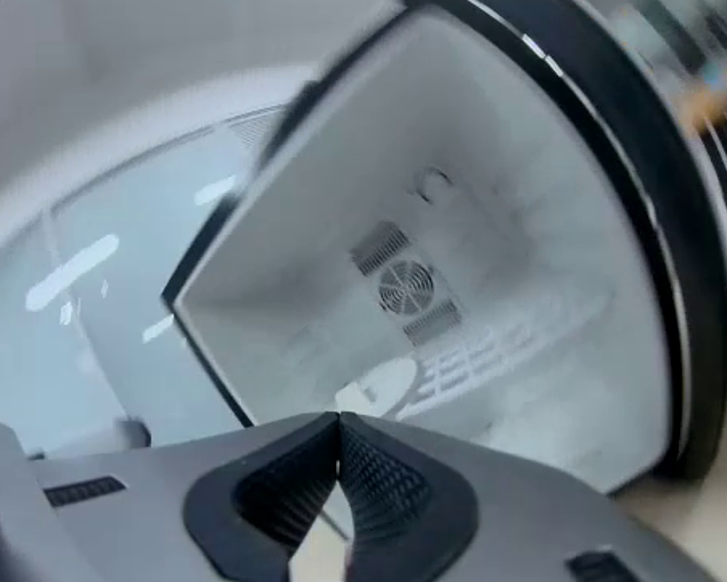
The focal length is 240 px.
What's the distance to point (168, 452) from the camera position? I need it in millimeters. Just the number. 53
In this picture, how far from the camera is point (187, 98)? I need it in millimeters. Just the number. 1102
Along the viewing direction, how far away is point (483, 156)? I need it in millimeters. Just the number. 233
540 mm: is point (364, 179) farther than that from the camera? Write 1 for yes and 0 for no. 0
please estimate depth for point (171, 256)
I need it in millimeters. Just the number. 878
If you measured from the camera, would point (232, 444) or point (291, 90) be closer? point (232, 444)
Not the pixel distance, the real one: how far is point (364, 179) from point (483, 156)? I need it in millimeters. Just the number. 133
